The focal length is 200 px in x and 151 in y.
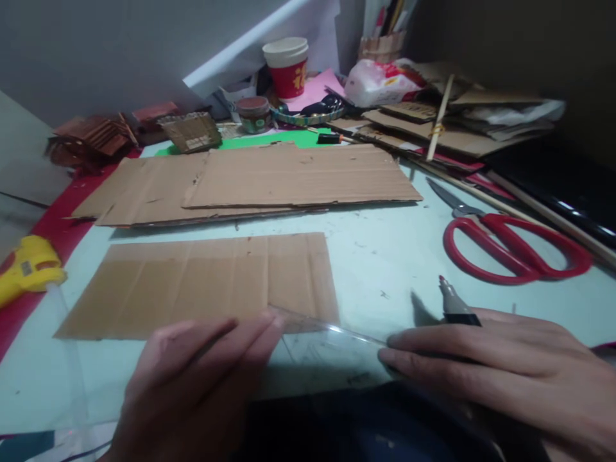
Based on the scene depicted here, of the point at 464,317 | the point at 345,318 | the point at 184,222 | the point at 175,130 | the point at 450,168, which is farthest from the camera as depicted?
the point at 175,130

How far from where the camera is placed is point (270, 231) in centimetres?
22.3

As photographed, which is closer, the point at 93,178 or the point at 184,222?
the point at 184,222

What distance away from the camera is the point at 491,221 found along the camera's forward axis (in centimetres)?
21.1

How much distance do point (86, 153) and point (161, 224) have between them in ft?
0.893

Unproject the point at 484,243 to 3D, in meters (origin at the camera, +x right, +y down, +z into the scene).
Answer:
(0.156, 0.016, 0.199)

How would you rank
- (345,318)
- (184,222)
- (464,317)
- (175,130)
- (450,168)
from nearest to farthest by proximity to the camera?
(464,317)
(345,318)
(184,222)
(450,168)
(175,130)

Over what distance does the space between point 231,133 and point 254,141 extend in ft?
0.223

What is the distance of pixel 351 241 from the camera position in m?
0.210

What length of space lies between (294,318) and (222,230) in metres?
0.146

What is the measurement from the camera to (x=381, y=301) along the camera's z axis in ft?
0.558

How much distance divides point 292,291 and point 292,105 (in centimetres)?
44.2

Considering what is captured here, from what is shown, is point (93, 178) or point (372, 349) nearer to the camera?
point (372, 349)

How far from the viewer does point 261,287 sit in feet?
0.573

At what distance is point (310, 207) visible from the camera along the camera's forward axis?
0.224 metres

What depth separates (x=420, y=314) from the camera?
0.538ft

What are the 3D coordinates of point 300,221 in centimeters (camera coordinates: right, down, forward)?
(-0.9, -1.5, 23.1)

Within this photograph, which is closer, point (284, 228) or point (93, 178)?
point (284, 228)

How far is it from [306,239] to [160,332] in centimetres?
15.0

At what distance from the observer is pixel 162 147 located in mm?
369

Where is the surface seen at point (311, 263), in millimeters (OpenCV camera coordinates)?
(2, 41, 190)

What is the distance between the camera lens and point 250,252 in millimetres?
196

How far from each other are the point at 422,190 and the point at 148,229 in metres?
0.343
